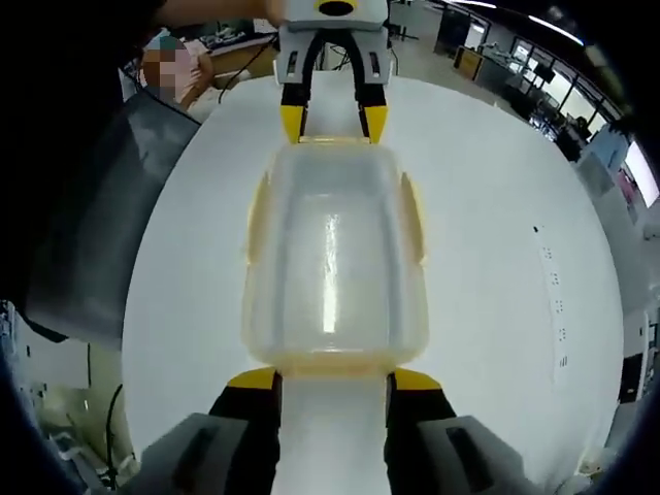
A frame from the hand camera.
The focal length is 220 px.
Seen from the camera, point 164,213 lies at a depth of 0.23 meters.
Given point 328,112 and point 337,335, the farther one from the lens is point 328,112.
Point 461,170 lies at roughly 0.26 meters from the camera.
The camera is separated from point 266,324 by 0.17 meters.
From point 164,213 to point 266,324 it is 0.22 meters.
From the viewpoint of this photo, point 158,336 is 0.17 meters away.
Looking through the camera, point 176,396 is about 0.15 meters away.
